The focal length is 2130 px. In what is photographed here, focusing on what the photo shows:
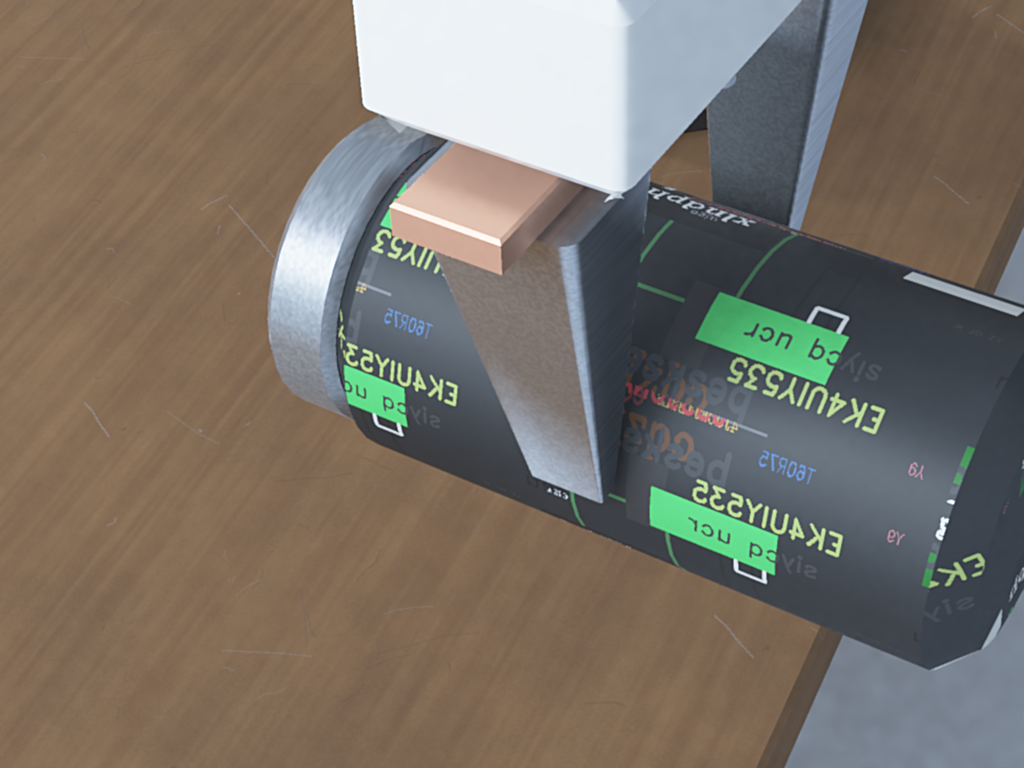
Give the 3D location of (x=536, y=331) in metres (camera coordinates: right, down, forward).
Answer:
(0.004, -0.008, 0.313)

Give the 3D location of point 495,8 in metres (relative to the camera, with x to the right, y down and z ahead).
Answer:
(-0.002, -0.048, 0.272)

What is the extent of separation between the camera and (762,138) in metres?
0.376

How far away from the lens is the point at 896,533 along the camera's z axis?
33.1cm

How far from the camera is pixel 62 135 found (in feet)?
2.467

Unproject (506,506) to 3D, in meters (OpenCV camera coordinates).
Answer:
(-0.002, 0.036, 0.624)

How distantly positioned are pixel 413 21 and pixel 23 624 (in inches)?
14.12

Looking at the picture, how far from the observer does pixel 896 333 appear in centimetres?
33.9

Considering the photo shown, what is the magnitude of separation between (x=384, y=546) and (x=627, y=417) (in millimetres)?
274

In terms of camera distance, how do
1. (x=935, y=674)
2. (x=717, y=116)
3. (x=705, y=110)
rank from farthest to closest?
(x=935, y=674) > (x=705, y=110) > (x=717, y=116)

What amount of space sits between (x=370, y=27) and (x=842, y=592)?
0.122 metres

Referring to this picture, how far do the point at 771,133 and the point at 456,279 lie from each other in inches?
3.41

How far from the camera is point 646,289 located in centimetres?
35.2

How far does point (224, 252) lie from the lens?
70.6 cm

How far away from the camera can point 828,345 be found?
0.339 meters

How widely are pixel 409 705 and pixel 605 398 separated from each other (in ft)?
0.860

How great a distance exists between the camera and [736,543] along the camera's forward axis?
34.8cm

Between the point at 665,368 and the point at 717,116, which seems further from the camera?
the point at 717,116

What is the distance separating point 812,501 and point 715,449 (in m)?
0.018

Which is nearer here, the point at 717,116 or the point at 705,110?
the point at 717,116

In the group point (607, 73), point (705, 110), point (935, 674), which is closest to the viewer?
point (607, 73)

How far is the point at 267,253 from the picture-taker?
2.314 ft
